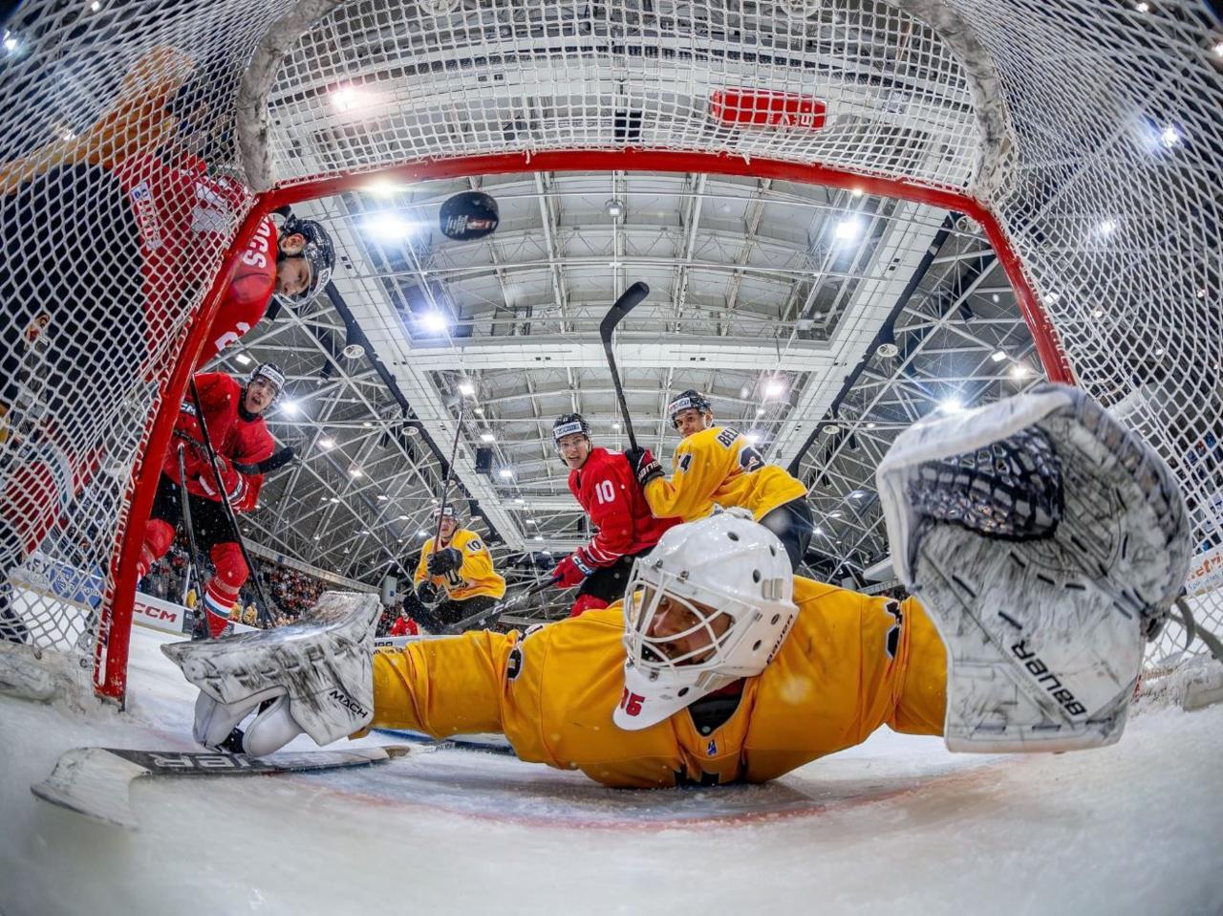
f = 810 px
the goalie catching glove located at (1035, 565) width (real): 1.1 ft
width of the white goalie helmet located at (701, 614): 0.8 ft
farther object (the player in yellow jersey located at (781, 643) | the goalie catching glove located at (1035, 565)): The player in yellow jersey
